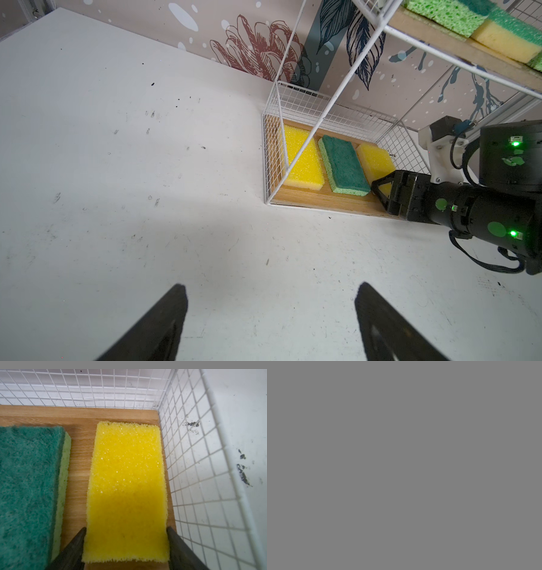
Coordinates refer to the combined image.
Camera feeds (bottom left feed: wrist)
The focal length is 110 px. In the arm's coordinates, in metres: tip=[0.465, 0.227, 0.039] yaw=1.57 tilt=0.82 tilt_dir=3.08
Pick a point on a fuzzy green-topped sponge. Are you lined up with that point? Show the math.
Fuzzy green-topped sponge: pixel (14, 482)
Going straight down, the gripper lands at: (126, 532)
Error right in the picture ≈ -0.093 m
Error up in the picture ≈ 0.037 m
Picture right, in the arm's axes = (cos(yaw), sin(yaw)) = (cos(1.57), sin(1.57)) = (0.001, 1.000)
Picture up, in the arm's axes = (-sin(yaw), cos(yaw)) = (-1.000, 0.001)
Move = error right × picture right + error up × picture up = -0.093 × (0.001, 1.000) + 0.037 × (-1.000, 0.001) = (-0.037, -0.093) m
Target = tip + move = (0.465, 0.227) + (-0.037, -0.093) = (0.428, 0.134) m
Distance to move = √((-0.037)² + (-0.093)²) = 0.100 m
Lined up (within 0.02 m)? 0.100 ≥ 0.02, so no
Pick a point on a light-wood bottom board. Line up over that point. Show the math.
Light-wood bottom board: pixel (78, 421)
Going straight down, the gripper lands at: (126, 532)
Error right in the picture ≈ -0.058 m
Error up in the picture ≈ 0.114 m
Picture right, in the arm's axes = (cos(yaw), sin(yaw)) = (cos(1.57), sin(1.57)) = (0.001, 1.000)
Picture up, in the arm's axes = (-sin(yaw), cos(yaw)) = (-1.000, 0.001)
Move = error right × picture right + error up × picture up = -0.058 × (0.001, 1.000) + 0.114 × (-1.000, 0.001) = (-0.114, -0.058) m
Target = tip + move = (0.465, 0.227) + (-0.114, -0.058) = (0.351, 0.169) m
Distance to move = √((-0.114)² + (-0.058)²) = 0.128 m
Lined up to begin with (within 0.02 m)? 0.128 ≥ 0.02, so no
